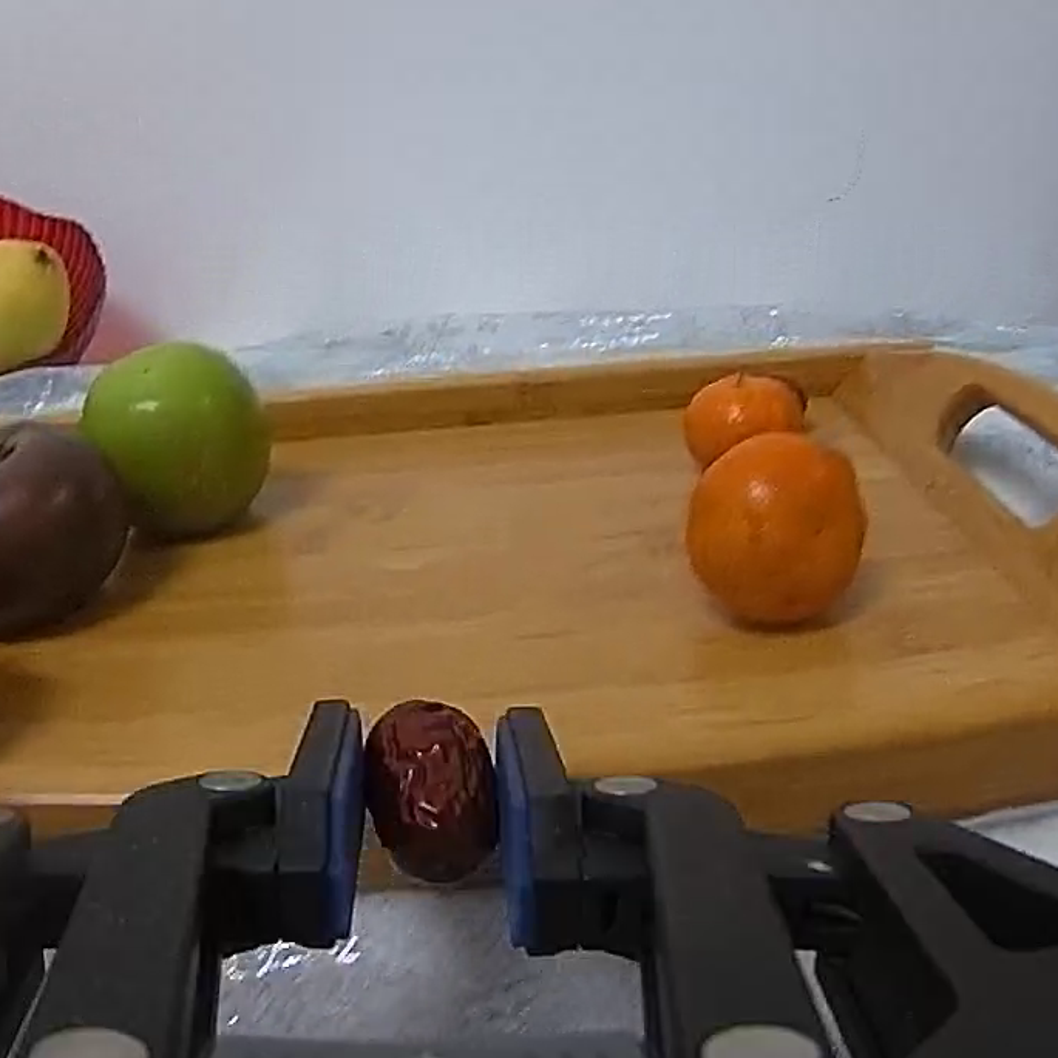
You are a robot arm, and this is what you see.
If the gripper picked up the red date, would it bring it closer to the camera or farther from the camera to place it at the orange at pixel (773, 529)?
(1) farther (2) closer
(1)
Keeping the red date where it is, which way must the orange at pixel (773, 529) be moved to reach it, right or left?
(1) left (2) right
(1)
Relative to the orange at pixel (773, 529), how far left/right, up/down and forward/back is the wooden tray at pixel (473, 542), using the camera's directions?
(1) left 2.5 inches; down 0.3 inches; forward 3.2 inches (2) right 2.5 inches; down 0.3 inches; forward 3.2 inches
(1)
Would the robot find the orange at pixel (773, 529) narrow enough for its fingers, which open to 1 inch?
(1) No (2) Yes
(1)
